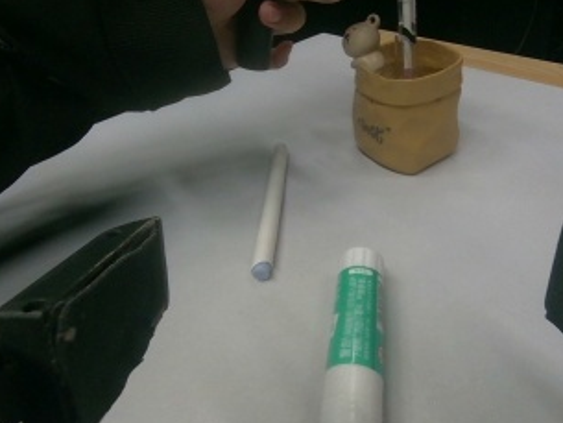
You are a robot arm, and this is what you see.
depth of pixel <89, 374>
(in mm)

~66 mm

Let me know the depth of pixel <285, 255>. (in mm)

~262 mm

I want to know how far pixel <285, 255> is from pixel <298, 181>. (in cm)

~8.1 cm

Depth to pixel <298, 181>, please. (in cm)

~32.3 cm

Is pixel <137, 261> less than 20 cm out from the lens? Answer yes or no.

yes

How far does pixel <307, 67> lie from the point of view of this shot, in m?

~0.512 m

